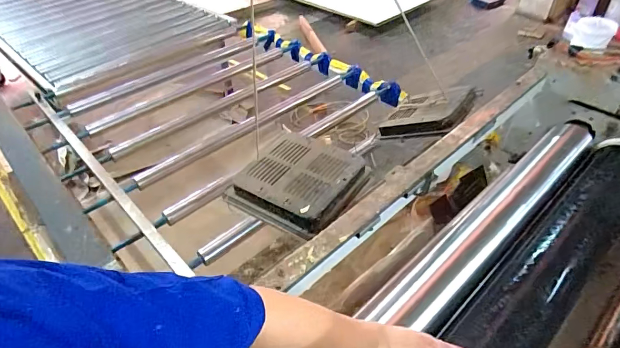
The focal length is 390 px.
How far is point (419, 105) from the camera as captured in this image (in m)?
1.39

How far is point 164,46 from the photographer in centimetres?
261.2

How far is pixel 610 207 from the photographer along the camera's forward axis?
1139 mm

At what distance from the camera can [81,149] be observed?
5.370 feet

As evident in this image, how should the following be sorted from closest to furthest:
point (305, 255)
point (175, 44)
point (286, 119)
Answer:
point (305, 255) < point (175, 44) < point (286, 119)

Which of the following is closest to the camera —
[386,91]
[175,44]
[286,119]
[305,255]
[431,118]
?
[305,255]

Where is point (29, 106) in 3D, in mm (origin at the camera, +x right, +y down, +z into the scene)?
(-1357, -324, 1858)

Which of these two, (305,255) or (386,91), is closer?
(305,255)

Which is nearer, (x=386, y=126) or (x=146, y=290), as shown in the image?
(x=146, y=290)

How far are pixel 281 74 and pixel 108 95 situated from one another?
99.0 centimetres

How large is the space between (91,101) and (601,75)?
2.30 metres

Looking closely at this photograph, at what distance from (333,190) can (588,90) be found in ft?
3.47

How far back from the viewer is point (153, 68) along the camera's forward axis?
2.45 metres

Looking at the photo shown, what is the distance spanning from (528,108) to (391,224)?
99.1 cm

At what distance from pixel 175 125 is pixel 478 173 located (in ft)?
4.81

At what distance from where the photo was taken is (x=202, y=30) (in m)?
2.69

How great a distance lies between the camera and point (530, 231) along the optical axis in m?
1.13

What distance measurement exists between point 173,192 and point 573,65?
2.02 meters

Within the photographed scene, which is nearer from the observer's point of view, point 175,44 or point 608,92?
point 608,92

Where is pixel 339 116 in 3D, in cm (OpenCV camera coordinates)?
(14.2, -28.4, 196.2)

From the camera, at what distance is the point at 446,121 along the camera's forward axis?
1.26 m

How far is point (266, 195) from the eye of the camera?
37.36 inches

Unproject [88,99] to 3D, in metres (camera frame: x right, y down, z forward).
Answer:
(-1.226, -0.413, 2.133)
